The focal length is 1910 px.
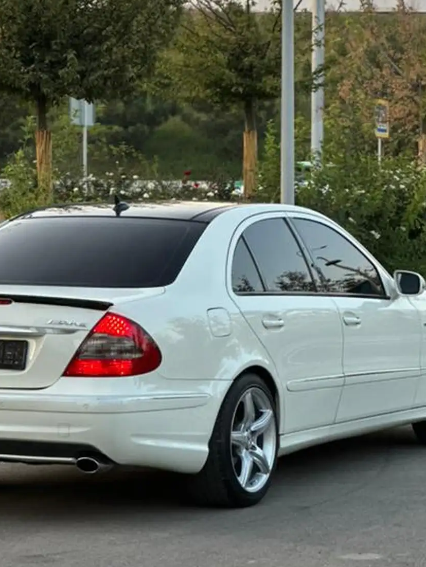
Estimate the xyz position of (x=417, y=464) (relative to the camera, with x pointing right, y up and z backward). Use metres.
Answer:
(1.17, -1.04, -10.99)

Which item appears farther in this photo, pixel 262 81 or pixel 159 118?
pixel 159 118

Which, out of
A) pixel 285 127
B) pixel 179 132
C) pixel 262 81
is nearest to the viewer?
pixel 285 127

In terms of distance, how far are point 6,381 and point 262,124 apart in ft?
217

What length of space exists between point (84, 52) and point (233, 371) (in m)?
21.5

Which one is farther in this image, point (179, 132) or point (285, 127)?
point (179, 132)

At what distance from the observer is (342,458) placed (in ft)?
37.0

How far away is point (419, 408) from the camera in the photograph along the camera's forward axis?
37.1 feet

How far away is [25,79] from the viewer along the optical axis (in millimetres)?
30096

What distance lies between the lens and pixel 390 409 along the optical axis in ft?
35.9

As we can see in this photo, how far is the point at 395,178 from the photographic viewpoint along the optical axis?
1108 inches

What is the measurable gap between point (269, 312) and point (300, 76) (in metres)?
27.7

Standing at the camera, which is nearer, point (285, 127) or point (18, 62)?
point (285, 127)

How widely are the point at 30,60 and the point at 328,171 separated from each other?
19.8ft

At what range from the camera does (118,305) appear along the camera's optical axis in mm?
8916

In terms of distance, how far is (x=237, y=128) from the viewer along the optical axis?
72.1 metres

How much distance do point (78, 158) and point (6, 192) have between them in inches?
1106

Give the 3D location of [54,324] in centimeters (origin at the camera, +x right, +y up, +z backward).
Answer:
(-73, -19, -884)

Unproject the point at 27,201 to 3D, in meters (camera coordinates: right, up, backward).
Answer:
(-2.32, 1.02, -23.82)

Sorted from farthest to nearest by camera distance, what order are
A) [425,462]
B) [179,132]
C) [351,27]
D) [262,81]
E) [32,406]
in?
[179,132] > [351,27] > [262,81] > [425,462] > [32,406]

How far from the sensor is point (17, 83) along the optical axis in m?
30.3

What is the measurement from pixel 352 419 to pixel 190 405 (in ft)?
5.85

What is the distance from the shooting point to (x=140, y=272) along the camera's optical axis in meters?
9.34
